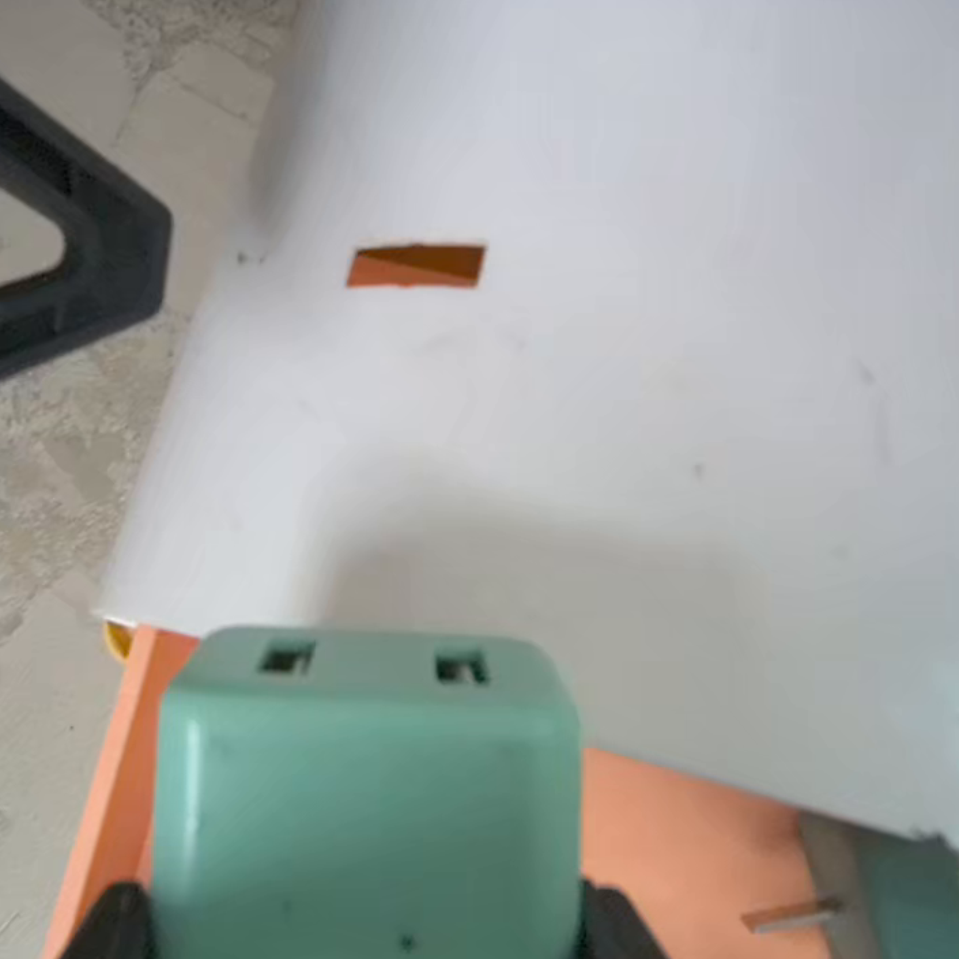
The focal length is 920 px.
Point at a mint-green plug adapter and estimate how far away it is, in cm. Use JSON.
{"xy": [365, 758], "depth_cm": 8.2}
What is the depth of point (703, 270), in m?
0.123
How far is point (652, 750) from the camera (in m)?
0.104
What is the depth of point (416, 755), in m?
0.081
